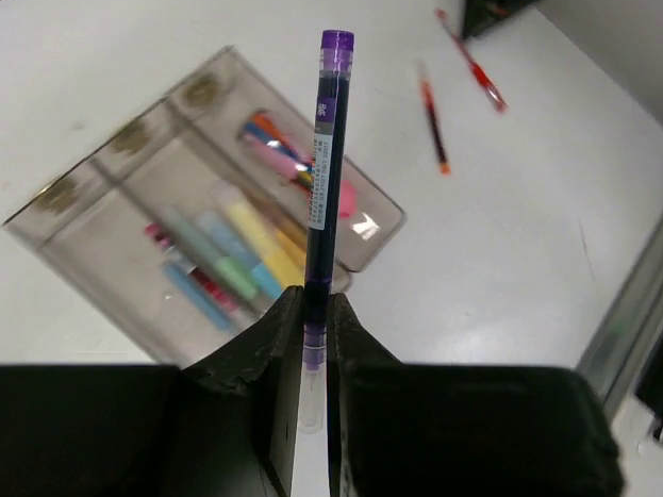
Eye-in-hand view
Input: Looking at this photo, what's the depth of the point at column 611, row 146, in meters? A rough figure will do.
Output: 0.54 meters
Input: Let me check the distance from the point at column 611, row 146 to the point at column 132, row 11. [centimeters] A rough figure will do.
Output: 59 centimeters
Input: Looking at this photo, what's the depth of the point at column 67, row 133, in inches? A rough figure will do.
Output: 15 inches
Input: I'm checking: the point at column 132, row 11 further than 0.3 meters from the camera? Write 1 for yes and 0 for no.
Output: 1
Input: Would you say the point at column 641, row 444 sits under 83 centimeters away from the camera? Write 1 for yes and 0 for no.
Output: 1
